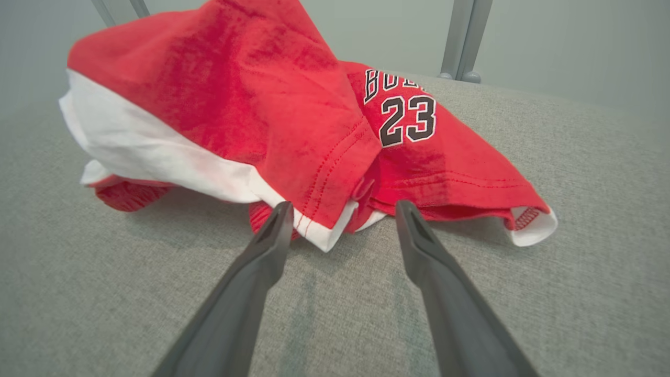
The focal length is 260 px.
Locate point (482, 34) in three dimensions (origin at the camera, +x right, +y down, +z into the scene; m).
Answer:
(0.289, -0.300, 0.500)

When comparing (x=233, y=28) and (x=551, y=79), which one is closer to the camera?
(x=233, y=28)

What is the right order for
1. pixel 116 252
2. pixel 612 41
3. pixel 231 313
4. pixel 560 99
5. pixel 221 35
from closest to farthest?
pixel 231 313, pixel 221 35, pixel 116 252, pixel 560 99, pixel 612 41

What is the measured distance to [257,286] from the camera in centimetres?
7.1

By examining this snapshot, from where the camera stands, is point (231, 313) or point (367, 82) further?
point (367, 82)

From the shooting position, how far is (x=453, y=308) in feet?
0.208

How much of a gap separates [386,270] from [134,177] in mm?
129

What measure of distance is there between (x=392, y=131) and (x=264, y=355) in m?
0.135

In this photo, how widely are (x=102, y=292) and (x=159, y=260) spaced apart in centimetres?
3.6

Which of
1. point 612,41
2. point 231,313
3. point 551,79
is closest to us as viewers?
point 231,313

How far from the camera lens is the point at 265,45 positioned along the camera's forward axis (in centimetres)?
13.6

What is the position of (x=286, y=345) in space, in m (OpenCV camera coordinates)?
(-0.023, 0.072, 0.117)

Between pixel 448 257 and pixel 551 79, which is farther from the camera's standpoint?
pixel 551 79

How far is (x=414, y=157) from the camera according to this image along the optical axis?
0.146 meters

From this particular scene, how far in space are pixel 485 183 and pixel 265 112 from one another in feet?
0.371

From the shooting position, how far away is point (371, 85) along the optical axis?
170 mm

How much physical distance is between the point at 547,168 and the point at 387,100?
0.123 m

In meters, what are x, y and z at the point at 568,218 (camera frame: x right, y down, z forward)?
(0.136, 0.018, 0.148)

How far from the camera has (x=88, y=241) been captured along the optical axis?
6.63 inches

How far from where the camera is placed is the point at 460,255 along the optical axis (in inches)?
5.39

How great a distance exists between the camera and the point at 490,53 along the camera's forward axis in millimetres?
518

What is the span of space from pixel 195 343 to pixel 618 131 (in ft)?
1.049

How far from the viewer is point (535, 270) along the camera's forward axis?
0.129 meters
